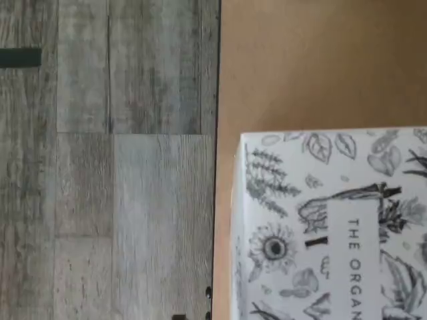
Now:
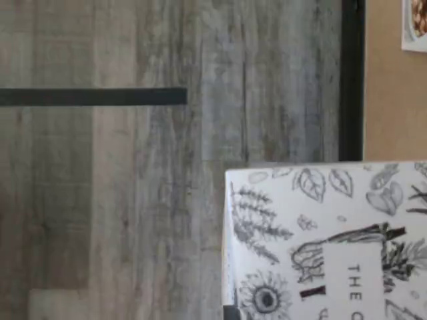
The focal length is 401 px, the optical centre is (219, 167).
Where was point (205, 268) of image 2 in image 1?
[59, 257]
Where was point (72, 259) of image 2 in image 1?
out of view
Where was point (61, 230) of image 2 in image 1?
out of view
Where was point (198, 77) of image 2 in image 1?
[54, 34]
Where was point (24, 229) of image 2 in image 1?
out of view
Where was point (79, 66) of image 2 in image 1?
out of view
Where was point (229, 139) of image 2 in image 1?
[90, 106]
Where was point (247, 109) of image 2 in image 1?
[112, 71]
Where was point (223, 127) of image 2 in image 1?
[83, 92]
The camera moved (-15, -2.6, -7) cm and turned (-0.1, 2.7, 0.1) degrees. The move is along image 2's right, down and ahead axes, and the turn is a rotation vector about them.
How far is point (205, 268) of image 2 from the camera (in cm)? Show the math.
Match in image 1: (59, 257)
Lens distortion: small
Without the rotation = (59, 257) rotated by (0.1, -2.7, -0.1) degrees = (37, 258)
Disparity in x = 37 − 205 = -168 px
Pixels from centre = 37 − 219 = -182 px
Depth = (focal length × move right − pixels from centre × move ahead) / disparity = (401 × (-15) − (-182) × (-7)) / (-168) = (-6015 − 1274) / (-168) = -7289 / (-168) = 43.4 cm
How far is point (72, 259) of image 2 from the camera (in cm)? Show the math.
Match in image 1: out of view, so can't triangulate
Depth ≈ 43.6 cm
